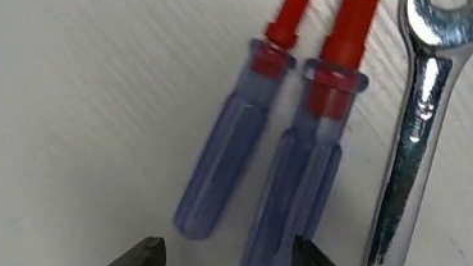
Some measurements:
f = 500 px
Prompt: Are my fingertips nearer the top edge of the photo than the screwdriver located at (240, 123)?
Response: No.

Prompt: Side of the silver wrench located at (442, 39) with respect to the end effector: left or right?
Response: Right.

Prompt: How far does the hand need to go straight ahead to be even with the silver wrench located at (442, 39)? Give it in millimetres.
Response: 55 millimetres.

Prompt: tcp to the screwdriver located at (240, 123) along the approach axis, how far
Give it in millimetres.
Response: 39 millimetres.

